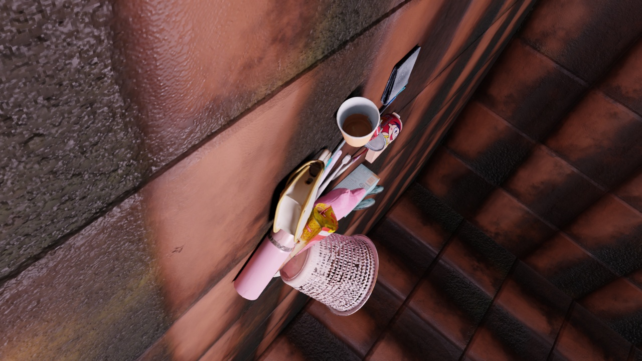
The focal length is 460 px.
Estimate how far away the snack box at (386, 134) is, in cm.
131.4
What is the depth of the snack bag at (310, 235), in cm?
109.3
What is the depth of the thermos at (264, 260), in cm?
103.3
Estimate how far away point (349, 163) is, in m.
1.193
